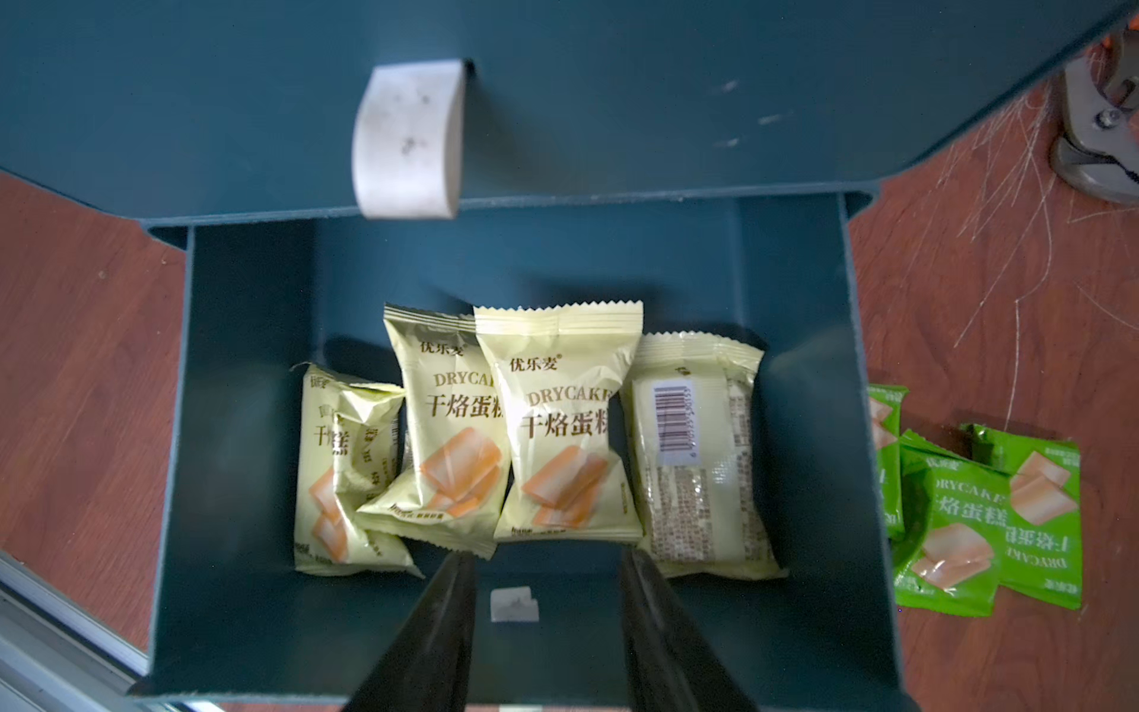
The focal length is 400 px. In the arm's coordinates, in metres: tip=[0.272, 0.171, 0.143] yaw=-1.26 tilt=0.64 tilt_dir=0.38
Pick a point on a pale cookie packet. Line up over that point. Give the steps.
Pale cookie packet: at (559, 352)
Going straight down, the gripper lands at: (561, 535)
Error right in the picture ≈ -0.001 m
Error up in the picture ≈ 0.056 m
Picture right, in the arm's axes = (cos(yaw), sin(yaw)) = (cos(-1.26), sin(-1.26)) = (0.306, -0.952)
Picture up, in the arm's axes = (-sin(yaw), cos(yaw)) = (0.952, 0.306)
Move = error right · picture right + error up · picture up = -0.001 · (0.306, -0.952) + 0.056 · (0.952, 0.306) = (0.053, 0.018) m
New position = tip + move = (0.272, 0.171) + (0.053, 0.018) = (0.325, 0.189) m
Length of the move = √(0.053² + 0.018²) = 0.056 m
Lined up to begin with (within 0.02 m)? 0.056 ≥ 0.02, so no
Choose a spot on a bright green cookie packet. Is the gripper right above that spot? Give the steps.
Bright green cookie packet: at (955, 495)
Going straight down, the gripper lands at: (561, 535)
Error right in the picture ≈ 0.188 m
Error up in the picture ≈ 0.005 m
Picture right, in the arm's axes = (cos(yaw), sin(yaw)) = (cos(-1.26), sin(-1.26)) = (0.306, -0.952)
Picture up, in the arm's axes = (-sin(yaw), cos(yaw)) = (0.952, 0.306)
Move = error right · picture right + error up · picture up = 0.188 · (0.306, -0.952) + 0.005 · (0.952, 0.306) = (0.062, -0.177) m
New position = tip + move = (0.272, 0.171) + (0.062, -0.177) = (0.334, -0.006) m
Length of the move = √(0.062² + (-0.177)²) = 0.188 m
Lined up (within 0.02 m)? 0.188 ≥ 0.02, so no
